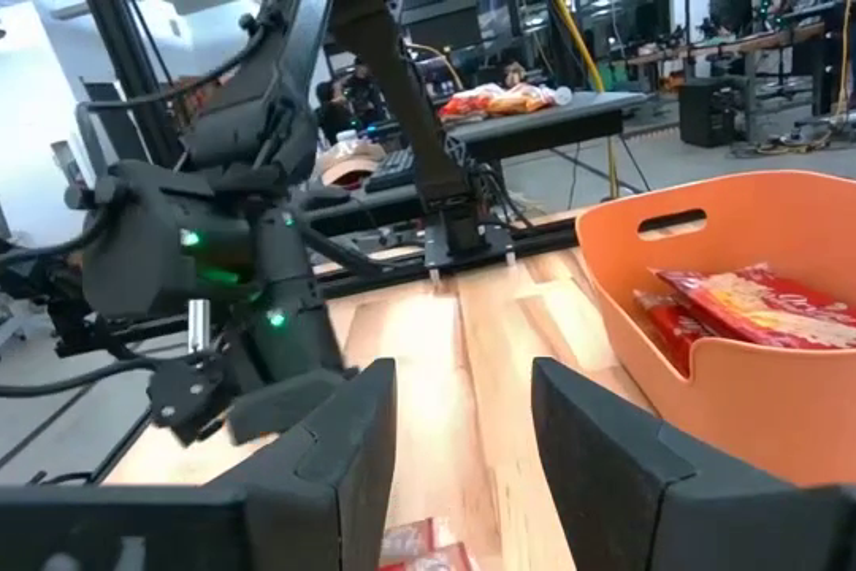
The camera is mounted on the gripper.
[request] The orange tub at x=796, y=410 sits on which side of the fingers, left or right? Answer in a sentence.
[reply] With respect to the fingers, the orange tub at x=796, y=410 is located on the right.
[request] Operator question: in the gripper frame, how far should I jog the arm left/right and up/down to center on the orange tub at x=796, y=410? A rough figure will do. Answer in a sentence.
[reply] The alignment correction needed for the orange tub at x=796, y=410 in the end effector's frame is 6 inches right and 3 inches down.
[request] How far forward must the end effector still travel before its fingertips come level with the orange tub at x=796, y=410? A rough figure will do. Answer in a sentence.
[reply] Moving straight along its axis, the tool tip reaches the level of the orange tub at x=796, y=410 after 4 inches.
